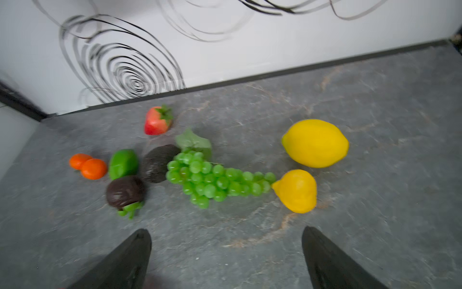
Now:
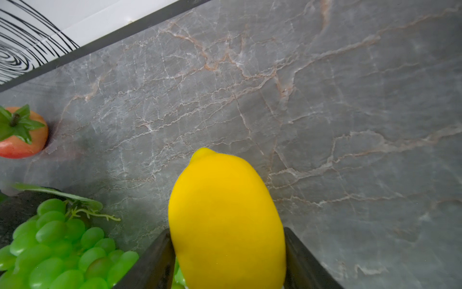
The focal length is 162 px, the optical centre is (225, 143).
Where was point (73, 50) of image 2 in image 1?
[181, 89]
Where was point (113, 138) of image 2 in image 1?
[217, 127]
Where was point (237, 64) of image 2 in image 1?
[287, 101]
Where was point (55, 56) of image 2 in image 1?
[167, 90]
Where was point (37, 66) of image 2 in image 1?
[151, 94]
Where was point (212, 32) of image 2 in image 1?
[274, 89]
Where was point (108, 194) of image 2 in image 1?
[213, 153]
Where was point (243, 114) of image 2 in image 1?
[291, 119]
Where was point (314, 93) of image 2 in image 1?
[321, 112]
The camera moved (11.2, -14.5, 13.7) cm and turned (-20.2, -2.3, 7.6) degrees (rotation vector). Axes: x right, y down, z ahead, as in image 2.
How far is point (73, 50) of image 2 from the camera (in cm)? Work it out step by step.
Match in image 1: (181, 89)
Lens distortion: small, but non-square pixels can throw off triangulation
Estimated depth ~ 27.3 cm
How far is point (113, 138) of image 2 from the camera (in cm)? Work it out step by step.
Match in image 1: (217, 127)
Lens distortion: small
With the camera's turn undone = (217, 127) rotated by (20.2, 2.3, -7.6) degrees = (217, 66)
Shift in x = 217 - 113 = 104 px
Pixels from centre = 217 - 225 = -8 px
Depth = (focal length * move right - pixels from centre * move ahead) / shift = (162 * 11.2 - (-8) * 13.7) / 104 = (1814.4 - (-109.6)) / 104 = 1924 / 104 = 18.5 cm
